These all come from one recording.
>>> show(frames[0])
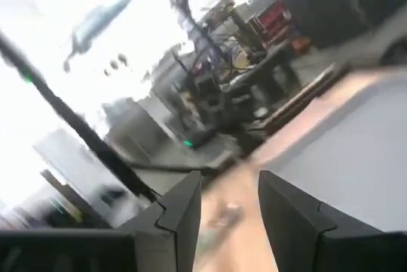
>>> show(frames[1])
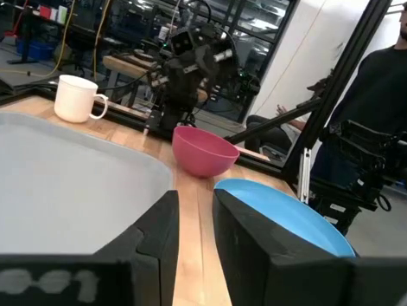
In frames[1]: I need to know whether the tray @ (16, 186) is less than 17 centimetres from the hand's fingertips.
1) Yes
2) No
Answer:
2
